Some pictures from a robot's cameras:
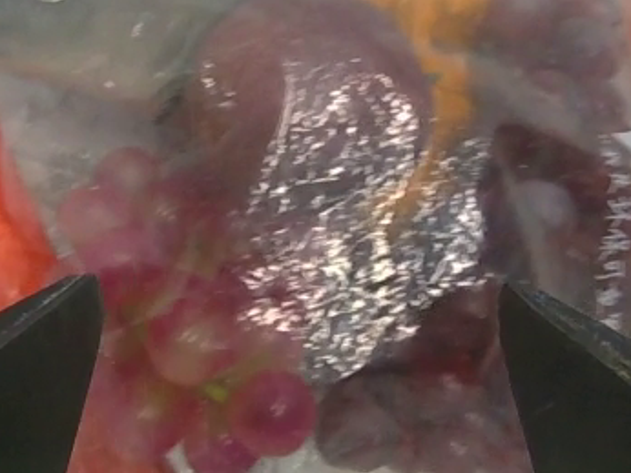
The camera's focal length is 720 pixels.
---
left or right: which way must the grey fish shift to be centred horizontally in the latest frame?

Right.

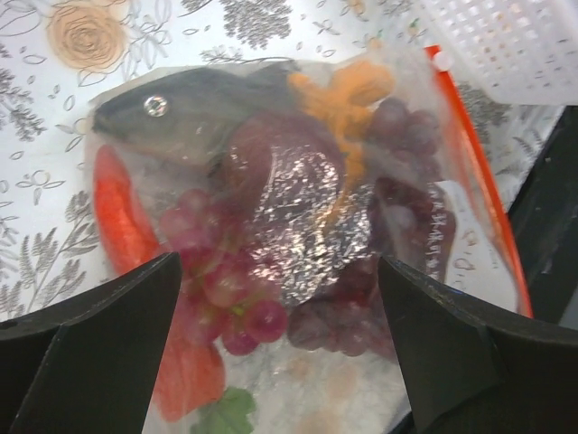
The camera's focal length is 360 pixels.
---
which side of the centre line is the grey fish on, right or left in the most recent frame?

Left.

